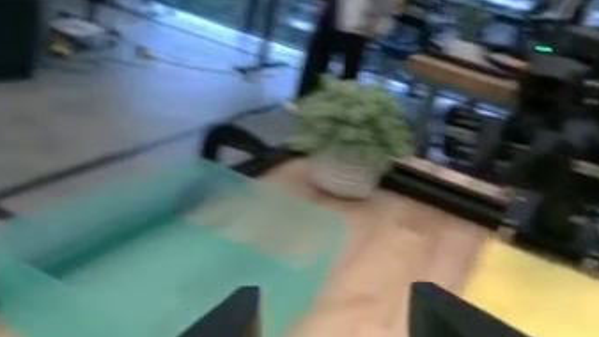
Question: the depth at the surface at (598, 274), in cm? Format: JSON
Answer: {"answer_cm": 71.0}

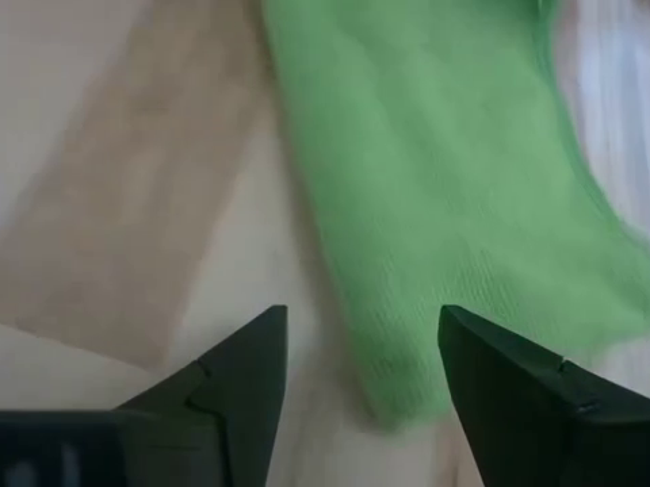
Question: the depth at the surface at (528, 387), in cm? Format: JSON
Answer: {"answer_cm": 6.8}

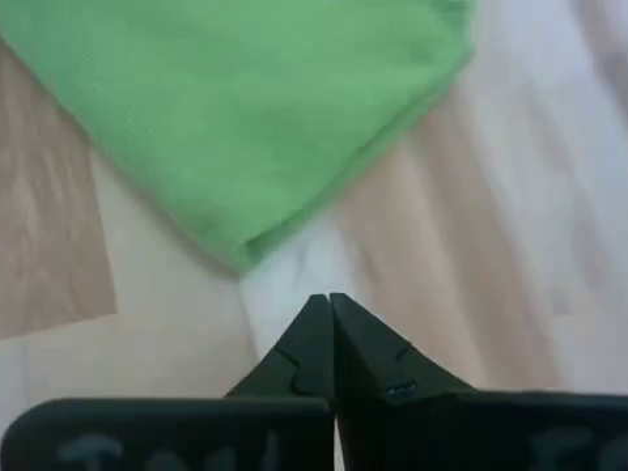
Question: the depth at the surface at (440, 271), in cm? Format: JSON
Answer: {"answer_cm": 18.2}

